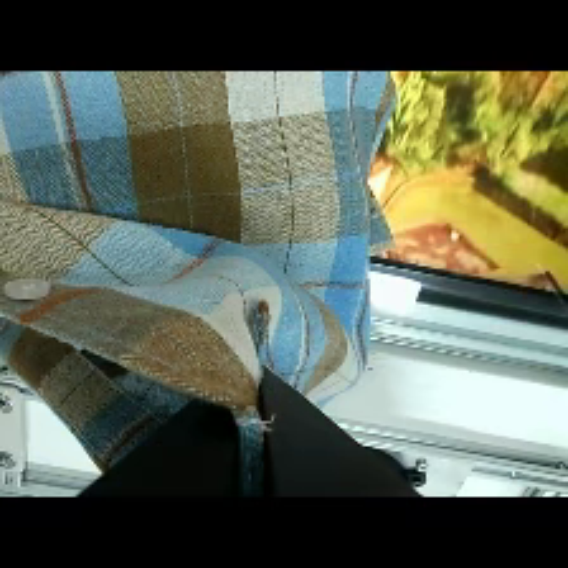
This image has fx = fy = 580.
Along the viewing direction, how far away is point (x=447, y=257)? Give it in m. 0.390m
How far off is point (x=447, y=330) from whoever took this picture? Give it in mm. 424mm
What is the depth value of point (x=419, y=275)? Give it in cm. 39.9cm
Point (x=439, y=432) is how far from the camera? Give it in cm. 47.8cm
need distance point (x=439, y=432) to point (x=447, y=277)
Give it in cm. 14.7cm
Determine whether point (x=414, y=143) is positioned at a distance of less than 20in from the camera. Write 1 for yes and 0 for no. 1
